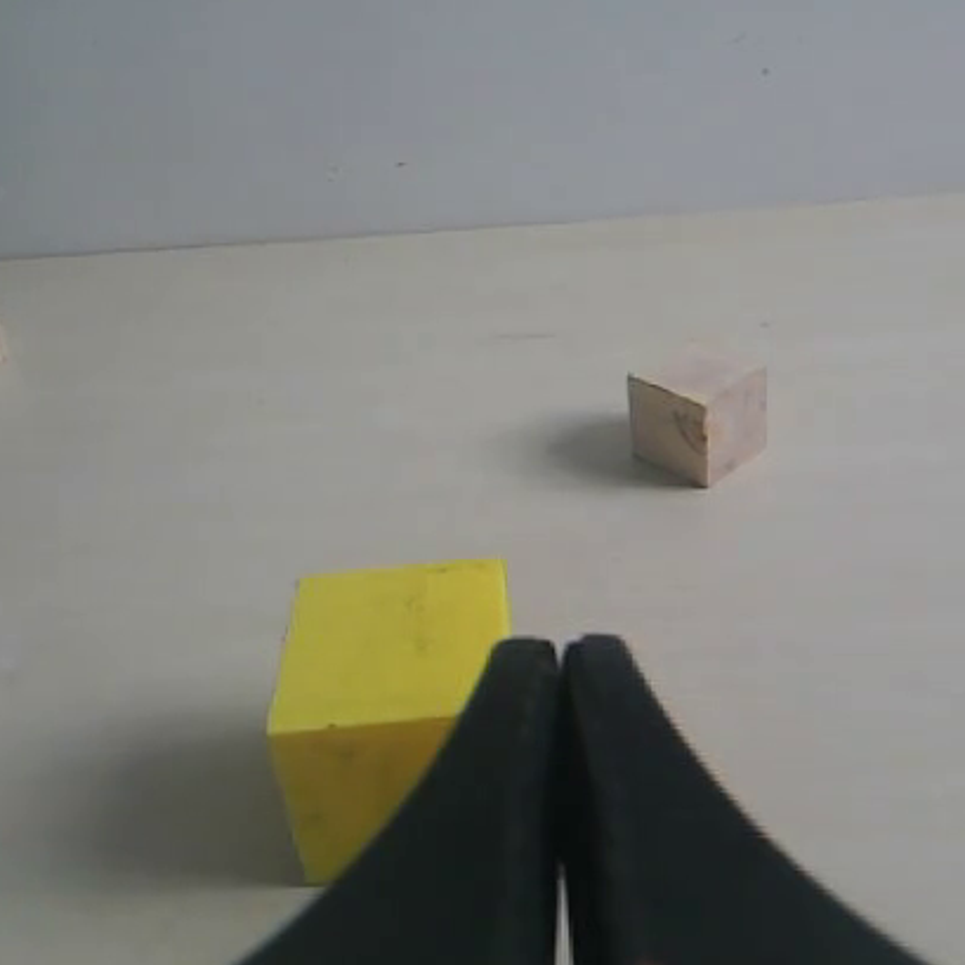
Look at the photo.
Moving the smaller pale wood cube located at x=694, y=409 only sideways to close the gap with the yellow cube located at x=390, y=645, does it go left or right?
Left.
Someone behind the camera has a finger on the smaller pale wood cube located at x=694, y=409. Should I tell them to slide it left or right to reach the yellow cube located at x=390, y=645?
Left.
